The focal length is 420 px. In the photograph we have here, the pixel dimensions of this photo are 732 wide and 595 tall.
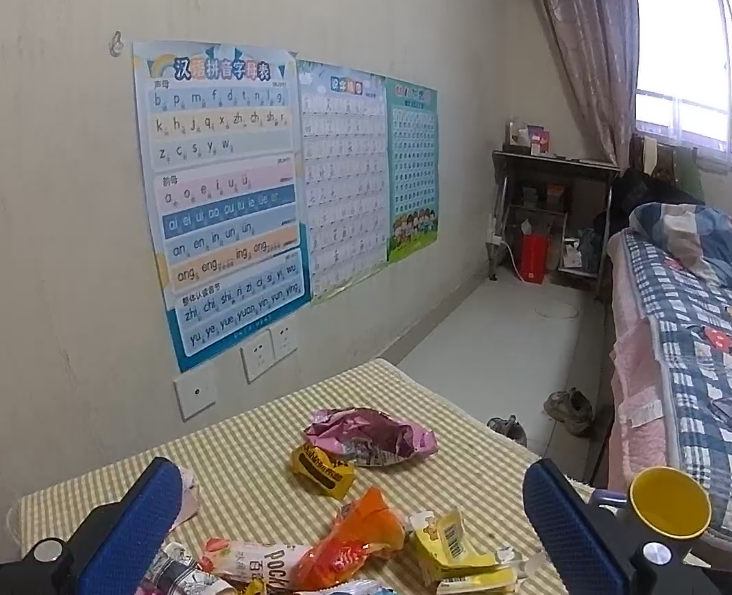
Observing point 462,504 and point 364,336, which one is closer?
point 462,504

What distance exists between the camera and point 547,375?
1427mm

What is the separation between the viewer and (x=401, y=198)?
135.2 centimetres

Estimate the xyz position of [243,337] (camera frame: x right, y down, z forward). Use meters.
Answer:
(-0.255, 0.081, 0.852)

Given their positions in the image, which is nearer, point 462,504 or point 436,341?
point 462,504

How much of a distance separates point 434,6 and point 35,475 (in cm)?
181.0

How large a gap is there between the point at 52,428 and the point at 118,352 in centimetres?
17.0

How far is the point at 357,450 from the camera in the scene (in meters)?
0.43

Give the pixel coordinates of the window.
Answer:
[721, 70]

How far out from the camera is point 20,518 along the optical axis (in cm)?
30.5

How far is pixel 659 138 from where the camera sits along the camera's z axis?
1953 millimetres

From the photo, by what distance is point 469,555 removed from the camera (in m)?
0.29

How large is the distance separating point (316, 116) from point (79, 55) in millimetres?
572

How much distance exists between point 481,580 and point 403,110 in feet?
4.25

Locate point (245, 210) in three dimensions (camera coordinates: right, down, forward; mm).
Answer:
(-236, -176, 796)

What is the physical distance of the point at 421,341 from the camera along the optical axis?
1.68 meters

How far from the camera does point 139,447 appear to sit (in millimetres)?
647

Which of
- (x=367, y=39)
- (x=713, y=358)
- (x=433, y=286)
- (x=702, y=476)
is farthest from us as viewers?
(x=433, y=286)
